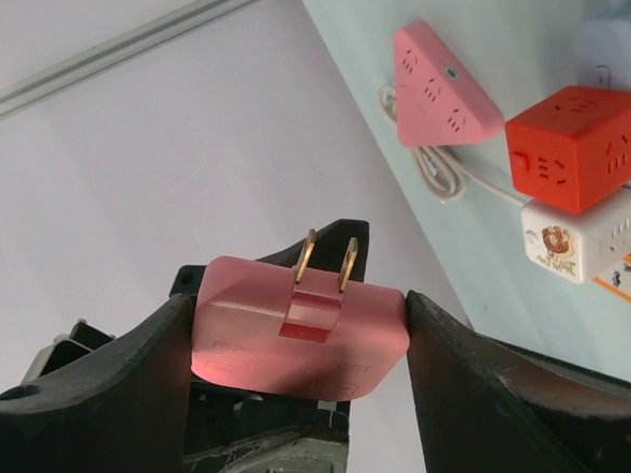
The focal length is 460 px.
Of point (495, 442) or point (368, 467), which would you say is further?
point (368, 467)

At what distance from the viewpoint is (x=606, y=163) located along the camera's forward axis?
30.0 centimetres

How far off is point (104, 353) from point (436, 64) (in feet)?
1.500

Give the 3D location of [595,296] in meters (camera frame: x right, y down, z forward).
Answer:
(0.283, 0.061, 0.469)

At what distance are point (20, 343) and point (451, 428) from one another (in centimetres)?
79.8

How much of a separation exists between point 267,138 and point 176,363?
727 millimetres

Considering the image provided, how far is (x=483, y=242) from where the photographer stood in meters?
0.616

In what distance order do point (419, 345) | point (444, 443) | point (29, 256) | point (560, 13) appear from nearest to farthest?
point (444, 443) → point (419, 345) → point (560, 13) → point (29, 256)

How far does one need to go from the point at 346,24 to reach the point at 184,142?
0.323 metres

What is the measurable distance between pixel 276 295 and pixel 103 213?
70.1cm

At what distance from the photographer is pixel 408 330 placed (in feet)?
0.448

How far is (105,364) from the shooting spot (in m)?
0.085

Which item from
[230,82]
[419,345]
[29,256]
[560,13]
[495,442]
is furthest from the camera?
[230,82]

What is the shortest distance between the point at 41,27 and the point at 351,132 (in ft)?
1.734

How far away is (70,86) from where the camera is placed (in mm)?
739

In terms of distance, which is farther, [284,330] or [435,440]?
[284,330]

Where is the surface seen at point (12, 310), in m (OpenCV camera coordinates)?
(-0.479, 0.117, 0.711)

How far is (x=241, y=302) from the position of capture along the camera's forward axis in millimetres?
129

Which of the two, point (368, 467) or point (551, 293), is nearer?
point (551, 293)

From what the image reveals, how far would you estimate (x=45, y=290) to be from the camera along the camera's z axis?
2.368 feet

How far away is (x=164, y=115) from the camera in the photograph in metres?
0.771

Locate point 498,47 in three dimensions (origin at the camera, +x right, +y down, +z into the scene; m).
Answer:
(0.164, -0.170, 0.419)

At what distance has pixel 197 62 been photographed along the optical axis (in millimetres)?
786
